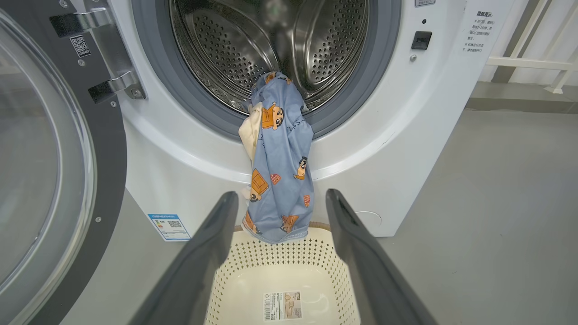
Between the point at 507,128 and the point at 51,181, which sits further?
the point at 507,128

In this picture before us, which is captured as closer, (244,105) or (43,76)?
(43,76)

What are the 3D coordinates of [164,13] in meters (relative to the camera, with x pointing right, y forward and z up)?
(-0.160, 0.281, 0.187)

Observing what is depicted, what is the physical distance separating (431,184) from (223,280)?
0.669m

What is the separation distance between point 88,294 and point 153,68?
0.530 m

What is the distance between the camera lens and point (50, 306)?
214 millimetres

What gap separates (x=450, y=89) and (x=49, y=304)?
55.6 centimetres

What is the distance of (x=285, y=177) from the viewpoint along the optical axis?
0.361 m

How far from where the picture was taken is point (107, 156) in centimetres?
27.5

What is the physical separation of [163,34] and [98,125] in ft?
0.471

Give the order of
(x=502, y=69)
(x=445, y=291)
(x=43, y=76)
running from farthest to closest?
(x=502, y=69)
(x=445, y=291)
(x=43, y=76)

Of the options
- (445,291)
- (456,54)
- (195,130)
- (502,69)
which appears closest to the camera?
(456,54)

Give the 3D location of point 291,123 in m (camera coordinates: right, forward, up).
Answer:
(0.006, 0.359, 0.054)

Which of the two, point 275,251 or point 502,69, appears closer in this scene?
point 275,251

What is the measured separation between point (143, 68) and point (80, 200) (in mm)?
184

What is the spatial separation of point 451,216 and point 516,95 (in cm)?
103.5

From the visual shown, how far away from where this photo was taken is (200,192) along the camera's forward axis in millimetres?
436

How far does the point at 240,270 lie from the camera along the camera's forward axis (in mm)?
508

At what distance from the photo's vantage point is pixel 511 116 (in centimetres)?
104.0

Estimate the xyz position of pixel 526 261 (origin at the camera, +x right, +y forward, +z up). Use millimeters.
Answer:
(589, 504, -258)

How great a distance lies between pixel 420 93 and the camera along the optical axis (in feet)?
1.071

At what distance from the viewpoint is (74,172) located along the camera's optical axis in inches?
9.05

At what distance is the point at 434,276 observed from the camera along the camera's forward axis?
488mm
